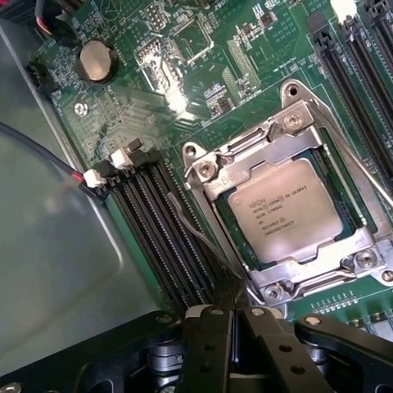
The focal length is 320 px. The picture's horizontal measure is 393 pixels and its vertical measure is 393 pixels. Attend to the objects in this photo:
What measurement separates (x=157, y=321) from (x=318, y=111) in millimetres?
107

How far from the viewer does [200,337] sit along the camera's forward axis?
90 millimetres

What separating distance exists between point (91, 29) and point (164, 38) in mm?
44

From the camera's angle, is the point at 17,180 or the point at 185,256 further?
the point at 185,256

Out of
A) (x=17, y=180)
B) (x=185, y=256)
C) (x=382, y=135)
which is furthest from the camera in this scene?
(x=185, y=256)

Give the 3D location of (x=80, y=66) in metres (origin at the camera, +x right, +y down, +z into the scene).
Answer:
(-0.062, -0.069, 0.174)

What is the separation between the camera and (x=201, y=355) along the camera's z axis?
81 mm

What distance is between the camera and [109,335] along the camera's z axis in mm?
95

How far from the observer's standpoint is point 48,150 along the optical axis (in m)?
0.177

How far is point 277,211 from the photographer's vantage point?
14.8cm

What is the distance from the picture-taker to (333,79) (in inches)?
5.25

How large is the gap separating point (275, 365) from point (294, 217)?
80 millimetres

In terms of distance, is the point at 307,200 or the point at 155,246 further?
the point at 155,246

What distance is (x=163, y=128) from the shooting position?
16.8 cm

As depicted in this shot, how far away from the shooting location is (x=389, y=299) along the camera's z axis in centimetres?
14.4

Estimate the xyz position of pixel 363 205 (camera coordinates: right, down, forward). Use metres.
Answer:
(0.074, 0.004, 0.139)

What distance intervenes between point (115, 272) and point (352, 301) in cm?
12.2
